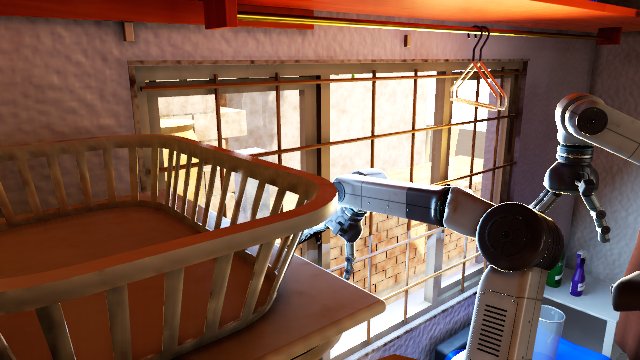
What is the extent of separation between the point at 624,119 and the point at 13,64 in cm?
101.0

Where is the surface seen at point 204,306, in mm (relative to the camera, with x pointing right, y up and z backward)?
(-116, -127, -462)

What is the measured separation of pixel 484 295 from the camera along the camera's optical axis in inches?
26.62

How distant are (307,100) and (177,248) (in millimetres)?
948

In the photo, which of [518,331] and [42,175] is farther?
[42,175]

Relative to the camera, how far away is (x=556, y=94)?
6.814 feet

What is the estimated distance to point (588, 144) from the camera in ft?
2.704

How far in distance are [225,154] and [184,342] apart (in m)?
0.305

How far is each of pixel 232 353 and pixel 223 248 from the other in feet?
0.367

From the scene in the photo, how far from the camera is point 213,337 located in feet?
1.330

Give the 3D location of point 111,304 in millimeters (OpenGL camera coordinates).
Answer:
(-145, -87, -319)

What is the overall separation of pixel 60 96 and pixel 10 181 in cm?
17.1

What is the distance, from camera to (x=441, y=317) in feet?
5.920

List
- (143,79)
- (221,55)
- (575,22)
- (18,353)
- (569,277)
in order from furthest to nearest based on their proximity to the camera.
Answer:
(569,277), (575,22), (221,55), (143,79), (18,353)

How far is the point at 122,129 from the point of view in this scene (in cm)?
90.1

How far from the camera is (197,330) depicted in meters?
0.421

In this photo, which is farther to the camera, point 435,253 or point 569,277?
point 569,277

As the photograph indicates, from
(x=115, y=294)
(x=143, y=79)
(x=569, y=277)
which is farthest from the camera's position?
(x=569, y=277)

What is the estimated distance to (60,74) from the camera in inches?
32.11

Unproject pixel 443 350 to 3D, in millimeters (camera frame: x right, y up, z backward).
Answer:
(465, -642, -1726)

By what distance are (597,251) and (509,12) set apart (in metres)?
1.711

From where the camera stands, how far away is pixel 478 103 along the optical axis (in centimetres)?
131.6
